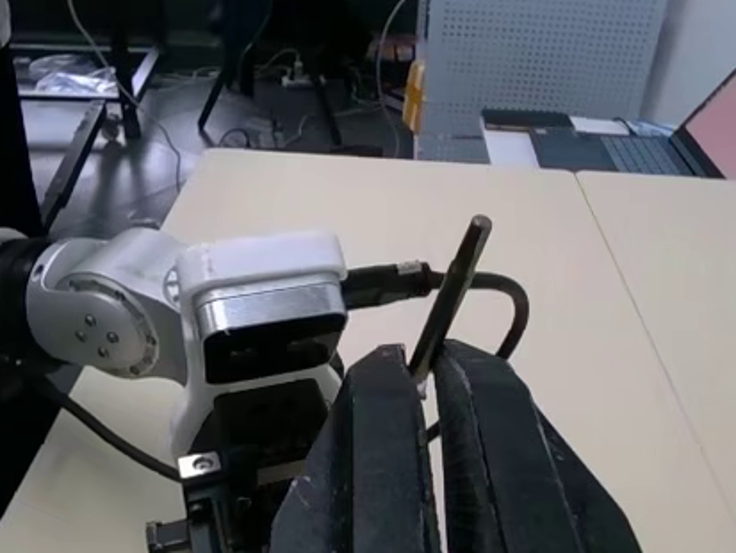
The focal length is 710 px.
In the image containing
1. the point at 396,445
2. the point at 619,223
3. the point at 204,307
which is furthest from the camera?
the point at 619,223

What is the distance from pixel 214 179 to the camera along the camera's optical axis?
70.1 cm

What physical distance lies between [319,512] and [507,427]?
22 millimetres

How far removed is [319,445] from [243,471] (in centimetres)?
13.5

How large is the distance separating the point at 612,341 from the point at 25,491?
1.295 feet

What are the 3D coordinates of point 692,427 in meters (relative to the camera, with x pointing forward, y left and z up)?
(0.440, -0.204, -0.095)

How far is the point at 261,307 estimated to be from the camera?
0.624ft

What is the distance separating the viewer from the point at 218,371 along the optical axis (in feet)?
0.652

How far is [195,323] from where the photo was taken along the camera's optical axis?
0.624 feet

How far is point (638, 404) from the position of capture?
0.456m

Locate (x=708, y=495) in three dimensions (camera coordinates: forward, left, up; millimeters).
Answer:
(394, -193, -124)

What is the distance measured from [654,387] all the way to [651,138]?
83.4 centimetres

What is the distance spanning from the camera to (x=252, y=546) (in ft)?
0.648

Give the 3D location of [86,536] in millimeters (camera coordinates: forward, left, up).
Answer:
(344, 143, -132)

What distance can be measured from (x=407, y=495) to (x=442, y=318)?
1.85 inches

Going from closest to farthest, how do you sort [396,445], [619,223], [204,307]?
[396,445] < [204,307] < [619,223]

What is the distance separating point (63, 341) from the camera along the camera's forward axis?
306 millimetres

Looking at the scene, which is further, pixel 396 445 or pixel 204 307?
pixel 204 307

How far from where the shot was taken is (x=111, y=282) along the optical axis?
0.951 feet

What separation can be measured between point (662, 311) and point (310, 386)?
1.358ft

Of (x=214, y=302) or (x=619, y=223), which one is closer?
(x=214, y=302)

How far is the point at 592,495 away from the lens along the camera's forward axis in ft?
0.227
